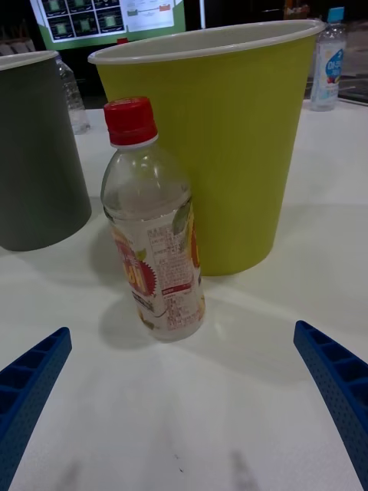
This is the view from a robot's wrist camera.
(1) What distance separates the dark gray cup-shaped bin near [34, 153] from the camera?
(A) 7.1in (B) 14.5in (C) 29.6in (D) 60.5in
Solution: B
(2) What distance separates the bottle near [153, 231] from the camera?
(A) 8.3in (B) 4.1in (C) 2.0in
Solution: A
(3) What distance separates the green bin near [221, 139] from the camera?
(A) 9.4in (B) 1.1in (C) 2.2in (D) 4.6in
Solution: A
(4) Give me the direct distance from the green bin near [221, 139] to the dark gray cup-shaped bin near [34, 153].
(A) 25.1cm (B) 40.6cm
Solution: A
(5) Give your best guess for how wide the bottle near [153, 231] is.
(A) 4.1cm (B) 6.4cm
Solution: B
